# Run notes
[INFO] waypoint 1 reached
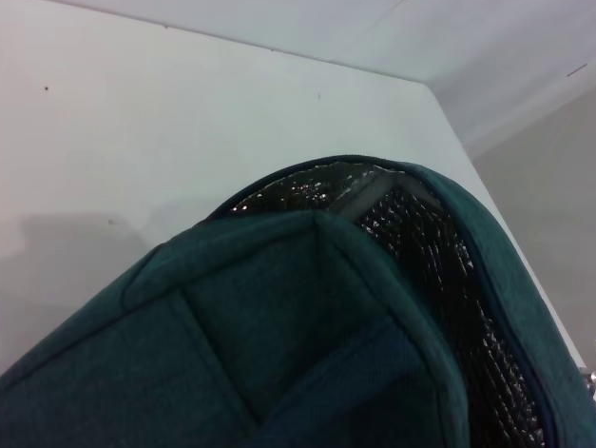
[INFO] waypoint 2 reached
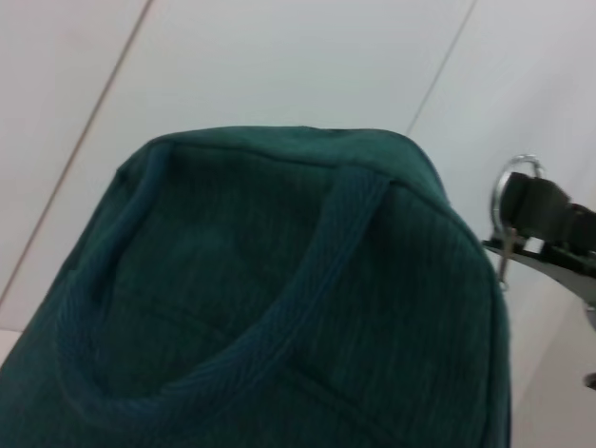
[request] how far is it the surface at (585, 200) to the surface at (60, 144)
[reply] 114.0 centimeters
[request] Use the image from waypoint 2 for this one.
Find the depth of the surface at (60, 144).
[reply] 40.5 centimeters
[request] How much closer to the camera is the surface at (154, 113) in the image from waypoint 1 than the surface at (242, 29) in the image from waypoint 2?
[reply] 7.8 centimeters
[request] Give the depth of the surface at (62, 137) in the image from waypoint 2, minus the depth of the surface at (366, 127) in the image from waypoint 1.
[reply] -22.6 centimeters
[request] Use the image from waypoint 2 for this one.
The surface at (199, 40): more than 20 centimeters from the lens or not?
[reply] Yes
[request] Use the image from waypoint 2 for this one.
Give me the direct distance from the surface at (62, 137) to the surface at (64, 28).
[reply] 7.3 centimeters
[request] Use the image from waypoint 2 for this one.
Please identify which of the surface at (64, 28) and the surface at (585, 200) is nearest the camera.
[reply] The surface at (64, 28)
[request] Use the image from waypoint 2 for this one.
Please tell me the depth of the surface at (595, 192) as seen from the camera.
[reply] 126.9 centimeters
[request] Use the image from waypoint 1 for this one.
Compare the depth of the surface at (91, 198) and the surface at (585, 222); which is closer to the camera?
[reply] The surface at (91, 198)
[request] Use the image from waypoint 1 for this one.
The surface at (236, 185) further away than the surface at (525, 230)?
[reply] No
